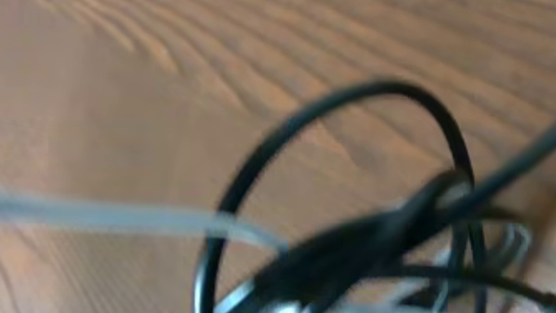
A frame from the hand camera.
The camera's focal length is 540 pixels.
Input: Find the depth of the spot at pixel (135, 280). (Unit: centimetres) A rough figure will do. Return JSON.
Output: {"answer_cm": 36}
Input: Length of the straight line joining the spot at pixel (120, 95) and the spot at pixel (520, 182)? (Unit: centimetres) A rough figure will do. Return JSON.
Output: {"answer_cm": 31}
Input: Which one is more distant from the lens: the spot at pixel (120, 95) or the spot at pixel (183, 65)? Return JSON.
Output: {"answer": "spot at pixel (120, 95)"}
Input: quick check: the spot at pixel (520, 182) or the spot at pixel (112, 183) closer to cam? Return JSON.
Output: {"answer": "spot at pixel (520, 182)"}
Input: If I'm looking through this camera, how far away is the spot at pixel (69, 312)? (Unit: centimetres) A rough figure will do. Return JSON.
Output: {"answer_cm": 42}
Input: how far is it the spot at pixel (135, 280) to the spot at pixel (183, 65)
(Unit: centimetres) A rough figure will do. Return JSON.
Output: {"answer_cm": 14}
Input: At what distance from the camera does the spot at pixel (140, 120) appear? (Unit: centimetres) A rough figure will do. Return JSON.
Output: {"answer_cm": 39}
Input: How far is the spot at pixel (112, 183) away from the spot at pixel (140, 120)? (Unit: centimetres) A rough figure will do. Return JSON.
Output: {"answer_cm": 5}
